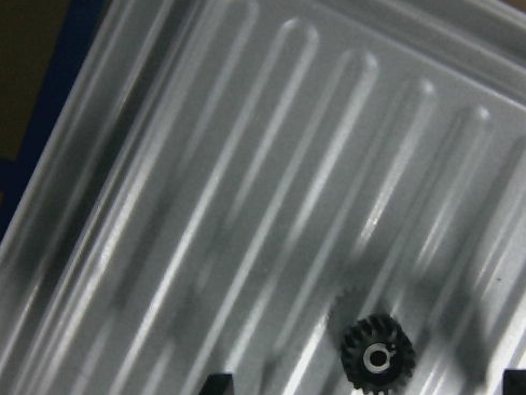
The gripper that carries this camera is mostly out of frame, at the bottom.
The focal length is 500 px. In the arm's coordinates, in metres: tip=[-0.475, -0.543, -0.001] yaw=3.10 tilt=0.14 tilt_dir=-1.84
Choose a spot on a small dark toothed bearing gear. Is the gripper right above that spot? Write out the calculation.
Small dark toothed bearing gear: pixel (377, 354)
Where the gripper would land: (365, 388)
Gap right in the image ≈ 0.002 m
Gap up in the image ≈ 0.014 m
Image right, in the arm's axes = (cos(yaw), sin(yaw)) = (cos(3.10), sin(3.10)) = (-0.999, 0.042)
Image up, in the arm's axes = (-sin(yaw), cos(yaw)) = (-0.042, -0.999)
Move = gap right × image right + gap up × image up = 0.002 × (-0.999, 0.042) + 0.014 × (-0.042, -0.999) = (-0.003, -0.014) m
Goal = tip + move = (-0.475, -0.543) + (-0.003, -0.014) = (-0.478, -0.557) m
Distance to move = √((-0.003)² + (-0.014)²) = 0.014 m
Lined up (within 0.02 m)? 0.014 < 0.02, so yes
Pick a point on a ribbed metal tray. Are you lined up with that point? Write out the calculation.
Ribbed metal tray: pixel (303, 142)
Where the gripper would land: (365, 388)
Gap right in the image ≈ -0.018 m
Gap up in the image ≈ 0.077 m
Image right, in the arm's axes = (cos(yaw), sin(yaw)) = (cos(3.10), sin(3.10)) = (-0.999, 0.042)
Image up, in the arm's axes = (-sin(yaw), cos(yaw)) = (-0.042, -0.999)
Move = gap right × image right + gap up × image up = -0.018 × (-0.999, 0.042) + 0.077 × (-0.042, -0.999) = (0.015, -0.078) m
Goal = tip + move = (-0.475, -0.543) + (0.015, -0.078) = (-0.460, -0.621) m
Distance to move = √(0.015² + (-0.078)²) = 0.079 m
Lined up (within 0.02 m)? 0.079 ≥ 0.02, so no
